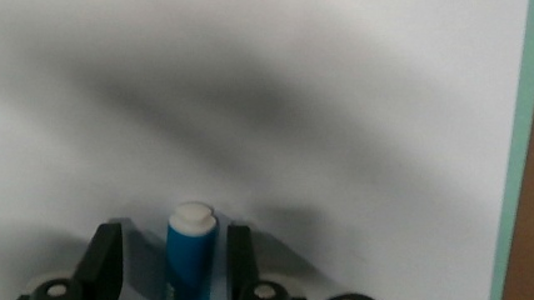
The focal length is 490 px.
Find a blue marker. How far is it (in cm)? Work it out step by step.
Position in the image: (194, 224)
Edges: (164, 288), (209, 292)
Span in the image = sqrt((209 - 164)^2 + (292 - 288)^2) = 45 px
Real span ≈ 1.5 cm
Depth = focal length * real span / span in the image = 490 * 1.5 / 45 = 16.3 cm
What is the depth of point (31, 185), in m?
0.165
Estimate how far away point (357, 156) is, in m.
0.160
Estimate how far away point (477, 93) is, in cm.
15.5
